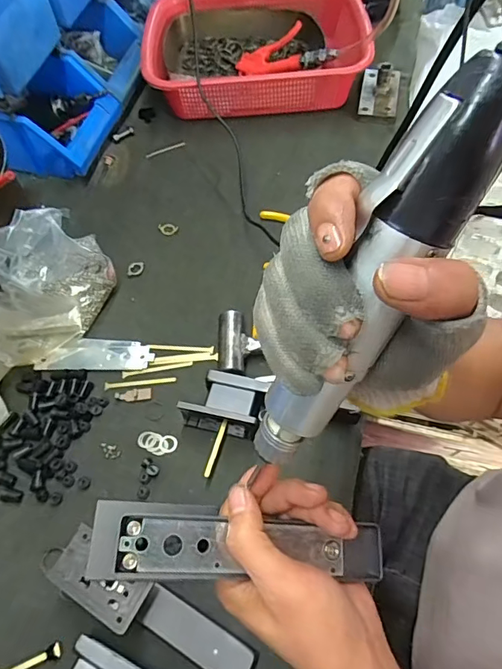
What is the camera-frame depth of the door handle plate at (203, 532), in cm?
30.7
